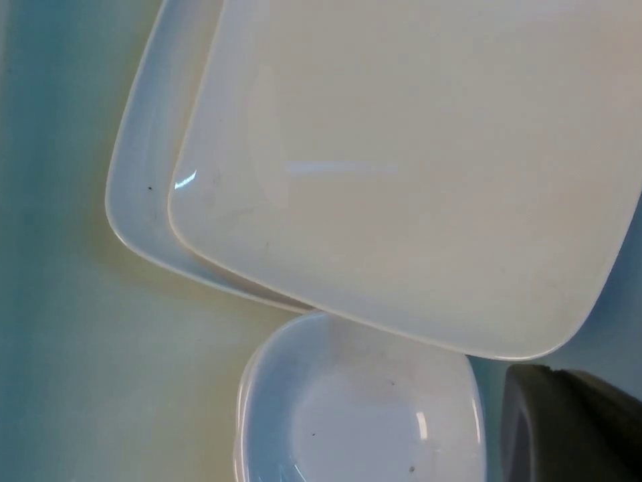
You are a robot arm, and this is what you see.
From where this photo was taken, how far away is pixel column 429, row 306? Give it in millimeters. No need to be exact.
360
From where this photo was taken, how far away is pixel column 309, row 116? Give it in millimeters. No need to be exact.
378
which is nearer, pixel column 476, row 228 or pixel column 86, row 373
pixel column 86, row 373
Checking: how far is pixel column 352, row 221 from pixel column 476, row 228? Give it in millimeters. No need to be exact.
79
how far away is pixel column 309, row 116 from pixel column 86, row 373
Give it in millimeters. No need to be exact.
197
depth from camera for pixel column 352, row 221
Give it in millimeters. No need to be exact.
367
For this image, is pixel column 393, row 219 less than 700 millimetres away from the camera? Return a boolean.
True
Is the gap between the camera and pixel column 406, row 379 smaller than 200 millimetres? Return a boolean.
False
